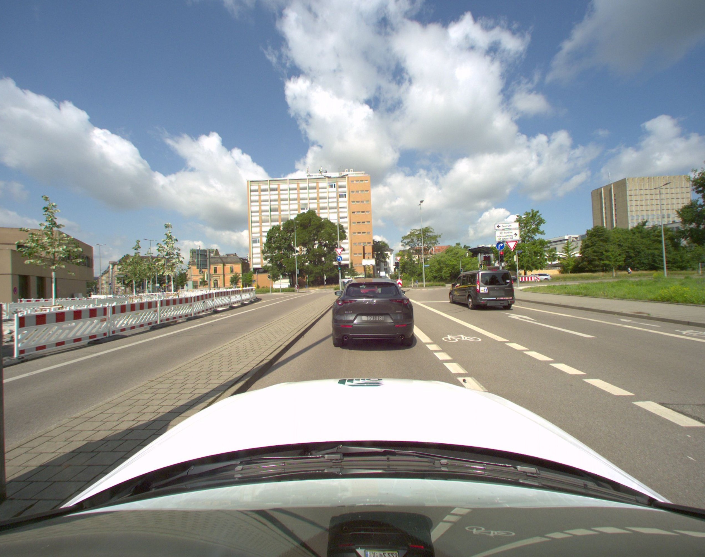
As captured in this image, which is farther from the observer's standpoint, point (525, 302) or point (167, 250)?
point (167, 250)

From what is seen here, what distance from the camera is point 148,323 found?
33.2 ft

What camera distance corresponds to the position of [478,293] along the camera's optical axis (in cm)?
1185

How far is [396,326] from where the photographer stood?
5.38 metres

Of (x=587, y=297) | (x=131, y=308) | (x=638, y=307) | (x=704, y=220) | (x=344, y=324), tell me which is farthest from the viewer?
(x=704, y=220)

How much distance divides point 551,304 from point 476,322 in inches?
291

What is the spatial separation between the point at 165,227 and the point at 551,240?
65412mm

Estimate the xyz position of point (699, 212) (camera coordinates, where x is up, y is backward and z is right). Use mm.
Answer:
(14247, -58022, 75875)

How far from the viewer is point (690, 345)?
5.51m

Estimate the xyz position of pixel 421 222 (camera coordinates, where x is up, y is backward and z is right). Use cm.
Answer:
(811, -3952, 1011)

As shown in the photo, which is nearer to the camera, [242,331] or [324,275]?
[242,331]

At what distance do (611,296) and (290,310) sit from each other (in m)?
15.9

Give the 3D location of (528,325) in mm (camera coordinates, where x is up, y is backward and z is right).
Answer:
(-1381, -7977, 5197)

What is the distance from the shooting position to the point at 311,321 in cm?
896

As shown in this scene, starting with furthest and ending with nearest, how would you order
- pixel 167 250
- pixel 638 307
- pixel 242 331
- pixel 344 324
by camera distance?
pixel 167 250, pixel 638 307, pixel 242 331, pixel 344 324

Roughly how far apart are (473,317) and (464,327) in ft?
7.67

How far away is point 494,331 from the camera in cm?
728

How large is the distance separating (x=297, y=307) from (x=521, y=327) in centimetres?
1046

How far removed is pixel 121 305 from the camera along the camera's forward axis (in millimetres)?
8669

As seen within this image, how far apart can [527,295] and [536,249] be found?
4617 centimetres

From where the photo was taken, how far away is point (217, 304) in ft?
50.4

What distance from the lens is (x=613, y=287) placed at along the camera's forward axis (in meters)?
16.6

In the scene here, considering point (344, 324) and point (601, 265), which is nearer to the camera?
point (344, 324)
